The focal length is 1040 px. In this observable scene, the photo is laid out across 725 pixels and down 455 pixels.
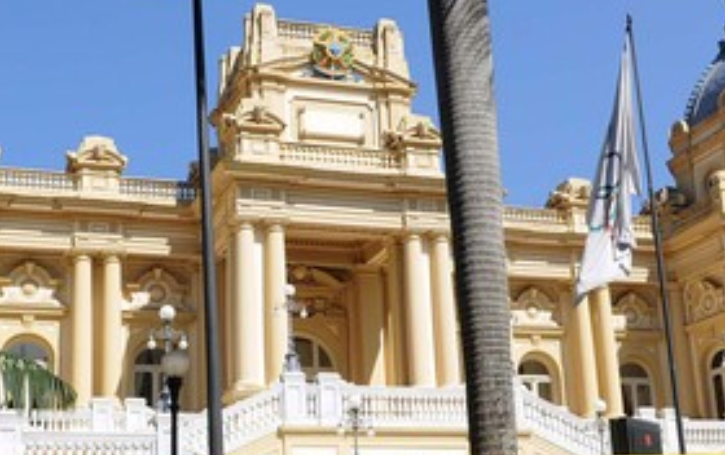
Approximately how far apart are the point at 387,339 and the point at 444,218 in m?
4.44

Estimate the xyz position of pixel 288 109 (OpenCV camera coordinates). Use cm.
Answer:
(-242, -378, 3401)

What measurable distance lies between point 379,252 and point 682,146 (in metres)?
14.2

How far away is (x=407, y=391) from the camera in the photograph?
23213 millimetres

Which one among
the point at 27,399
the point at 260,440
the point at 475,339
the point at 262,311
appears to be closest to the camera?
the point at 475,339

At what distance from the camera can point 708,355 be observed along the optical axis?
36.9 meters

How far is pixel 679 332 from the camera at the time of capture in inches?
1496

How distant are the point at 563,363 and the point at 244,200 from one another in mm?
13512

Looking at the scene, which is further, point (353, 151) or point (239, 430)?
point (353, 151)

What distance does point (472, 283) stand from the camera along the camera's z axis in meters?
9.90

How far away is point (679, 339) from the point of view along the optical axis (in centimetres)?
3792

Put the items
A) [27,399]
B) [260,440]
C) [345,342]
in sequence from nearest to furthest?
[27,399] < [260,440] < [345,342]

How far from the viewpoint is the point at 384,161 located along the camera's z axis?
3202 centimetres

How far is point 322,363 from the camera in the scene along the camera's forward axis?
34660 mm

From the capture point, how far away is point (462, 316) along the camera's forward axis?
9.91 meters

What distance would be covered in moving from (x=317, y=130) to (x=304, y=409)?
46.5ft

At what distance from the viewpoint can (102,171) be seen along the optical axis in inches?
1293

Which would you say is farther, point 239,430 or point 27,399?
point 239,430

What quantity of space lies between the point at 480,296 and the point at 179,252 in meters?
24.1

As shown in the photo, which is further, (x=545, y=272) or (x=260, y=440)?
(x=545, y=272)

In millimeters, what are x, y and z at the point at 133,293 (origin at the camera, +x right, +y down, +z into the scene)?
(-7270, 2089, 32504)

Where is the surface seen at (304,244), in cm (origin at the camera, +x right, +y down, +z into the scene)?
(-186, 55, 3286)

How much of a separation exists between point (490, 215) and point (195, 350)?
23345 mm
